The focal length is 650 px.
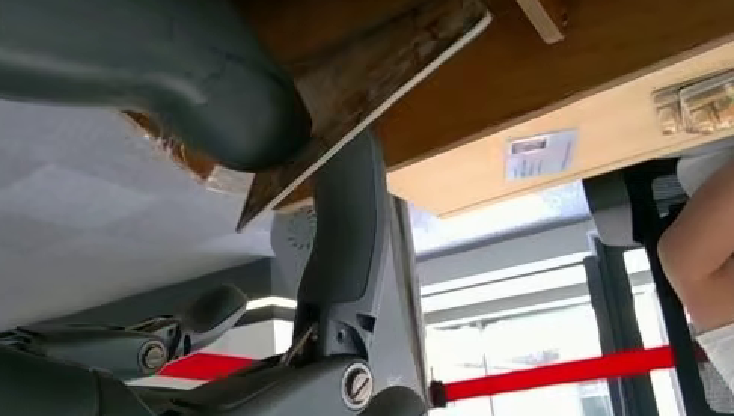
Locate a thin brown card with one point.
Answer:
(367, 61)

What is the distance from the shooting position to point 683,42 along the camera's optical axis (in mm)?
134

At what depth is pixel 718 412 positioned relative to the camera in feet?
3.74

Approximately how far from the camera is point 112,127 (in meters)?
1.95

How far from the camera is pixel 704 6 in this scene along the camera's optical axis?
0.13m

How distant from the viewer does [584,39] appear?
14.7cm

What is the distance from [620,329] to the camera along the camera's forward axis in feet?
11.33

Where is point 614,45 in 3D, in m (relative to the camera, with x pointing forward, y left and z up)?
(0.143, -0.051, 0.034)

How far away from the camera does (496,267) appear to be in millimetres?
3610

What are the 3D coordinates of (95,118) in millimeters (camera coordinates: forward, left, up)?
(1891, 816, 270)

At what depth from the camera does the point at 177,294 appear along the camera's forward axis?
3.68m
